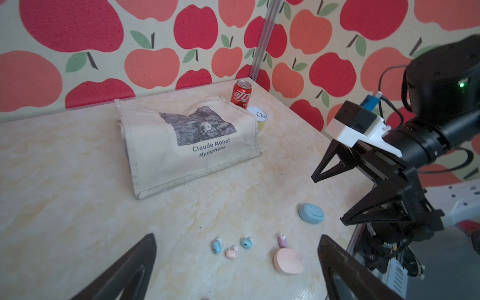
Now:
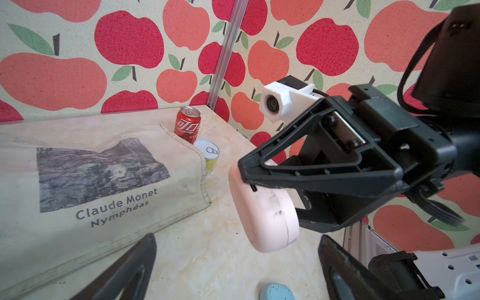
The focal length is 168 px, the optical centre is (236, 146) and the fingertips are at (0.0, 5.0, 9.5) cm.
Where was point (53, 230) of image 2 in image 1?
[184, 155]
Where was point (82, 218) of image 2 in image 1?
[195, 150]
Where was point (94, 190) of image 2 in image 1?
[197, 136]
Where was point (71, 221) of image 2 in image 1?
[191, 151]
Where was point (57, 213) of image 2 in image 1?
[184, 146]
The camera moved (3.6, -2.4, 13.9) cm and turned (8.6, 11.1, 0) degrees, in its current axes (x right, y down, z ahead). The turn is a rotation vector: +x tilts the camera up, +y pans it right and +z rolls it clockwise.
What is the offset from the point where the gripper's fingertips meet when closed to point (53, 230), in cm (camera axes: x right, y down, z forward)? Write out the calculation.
Match in image 1: (184, 155)
Lens distortion: small
With the camera's turn undone = (184, 155) rotated by (-8.6, -11.1, 0) degrees = (144, 183)
Shift in x = 144 − 53 = 91 px
Pixels from centre = 144 − 236 = -92 px
Depth = (focal length × move right − pixels from centre × move ahead) ÷ shift = (168 × 3.6 − (-92) × 13.9) ÷ 91 = (604.8 − (-1278.8)) ÷ 91 = 1883.6 ÷ 91 = 20.7 cm
Right of the camera ≈ -22.7 cm
Down from the camera ≈ 9.7 cm
From the fingertips = (right, down, depth) − fingertips = (-22.7, 9.7, 20.7) − (0.0, 5.0, 9.5) = (-22.7, 4.7, 11.2) cm
Between the fingers? no
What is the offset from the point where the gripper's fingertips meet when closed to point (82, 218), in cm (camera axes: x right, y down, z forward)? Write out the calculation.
Match in image 1: (195, 150)
Lens distortion: small
With the camera's turn undone = (195, 150) rotated by (-8.6, -11.1, 0) degrees = (157, 177)
Shift in x = 157 − 82 = 75 px
Pixels from centre = 157 − 236 = -79 px
Depth = (focal length × move right − pixels from centre × move ahead) ÷ shift = (168 × 3.6 − (-79) × 13.9) ÷ 75 = (604.8 − (-1098.1)) ÷ 75 = 1702.9 ÷ 75 = 22.7 cm
Right of the camera ≈ -20.9 cm
Down from the camera ≈ 9.0 cm
From the fingertips = (right, down, depth) − fingertips = (-20.9, 9.0, 22.7) − (0.0, 5.0, 9.5) = (-20.9, 4.0, 13.2) cm
Between the fingers? no
